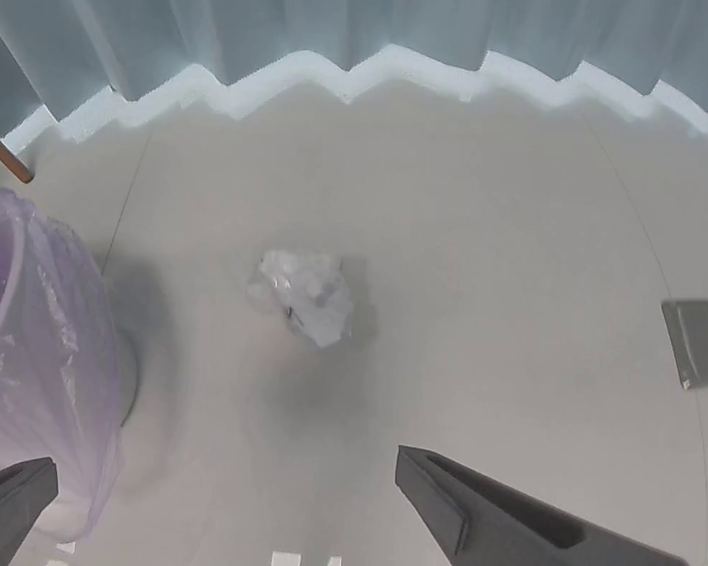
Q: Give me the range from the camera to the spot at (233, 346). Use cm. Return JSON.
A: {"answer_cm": 39.9}
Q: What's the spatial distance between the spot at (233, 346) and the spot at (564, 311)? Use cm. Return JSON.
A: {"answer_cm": 39.9}
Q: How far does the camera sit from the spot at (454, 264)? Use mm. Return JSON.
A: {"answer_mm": 470}
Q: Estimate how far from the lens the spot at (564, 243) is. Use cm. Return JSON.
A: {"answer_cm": 49.9}
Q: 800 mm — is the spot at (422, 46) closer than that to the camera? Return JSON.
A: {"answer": true}
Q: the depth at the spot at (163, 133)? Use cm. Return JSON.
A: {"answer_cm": 57.9}
